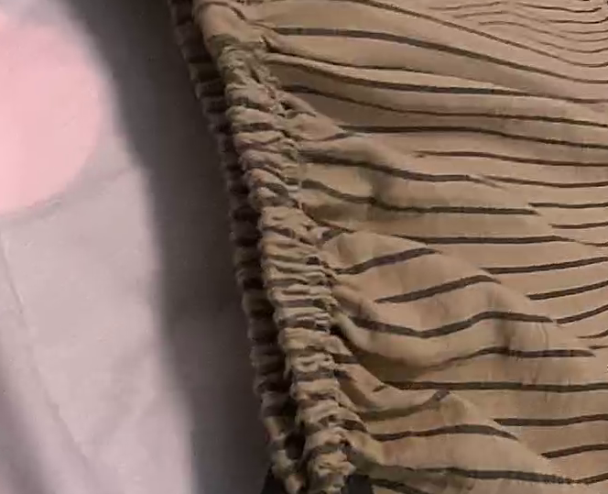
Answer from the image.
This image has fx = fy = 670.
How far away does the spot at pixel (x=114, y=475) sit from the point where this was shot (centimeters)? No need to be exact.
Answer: I'd estimate 17 centimeters.
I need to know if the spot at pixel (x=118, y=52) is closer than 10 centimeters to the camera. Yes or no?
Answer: no
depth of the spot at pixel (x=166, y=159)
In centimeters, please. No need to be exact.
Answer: 21 centimeters from the camera.
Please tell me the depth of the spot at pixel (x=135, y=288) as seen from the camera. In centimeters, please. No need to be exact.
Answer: Roughly 19 centimeters from the viewpoint.
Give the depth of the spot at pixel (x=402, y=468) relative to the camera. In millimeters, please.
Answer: Roughly 158 millimeters.
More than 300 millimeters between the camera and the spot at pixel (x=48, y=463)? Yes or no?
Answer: no
